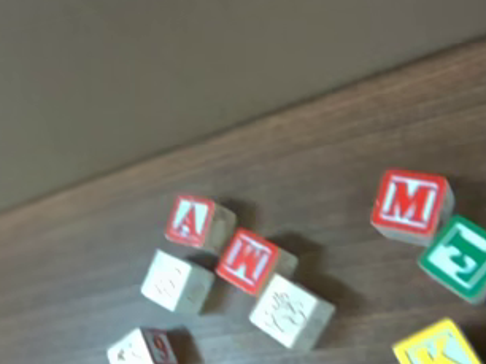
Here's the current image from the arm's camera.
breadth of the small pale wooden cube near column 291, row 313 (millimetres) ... 40
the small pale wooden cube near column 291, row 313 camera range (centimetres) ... 27.3
